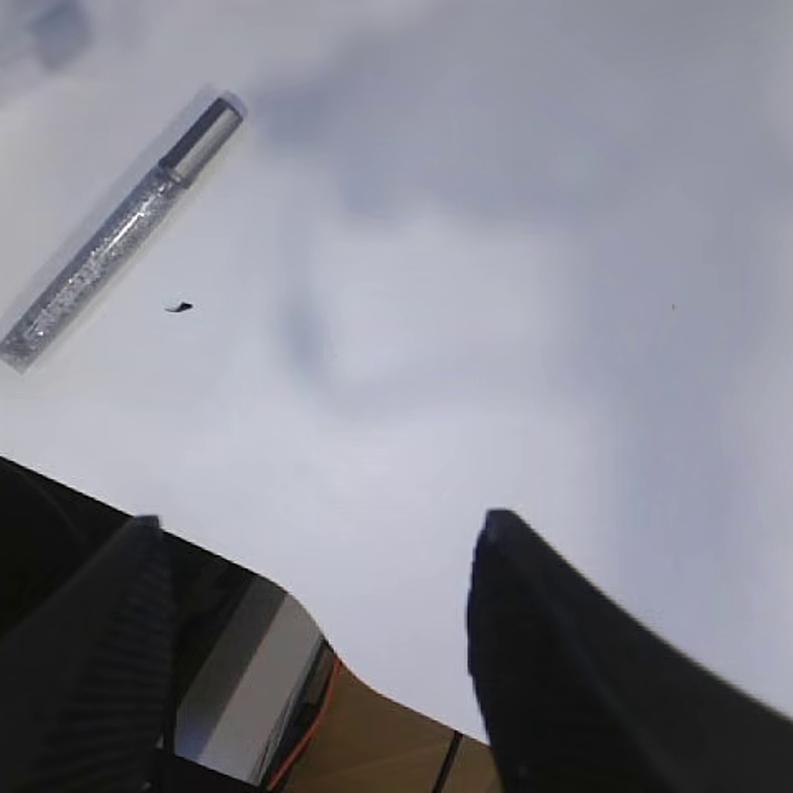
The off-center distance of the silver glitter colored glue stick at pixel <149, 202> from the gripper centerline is 5.6 centimetres left.
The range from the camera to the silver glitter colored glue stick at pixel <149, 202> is 29.3 centimetres.
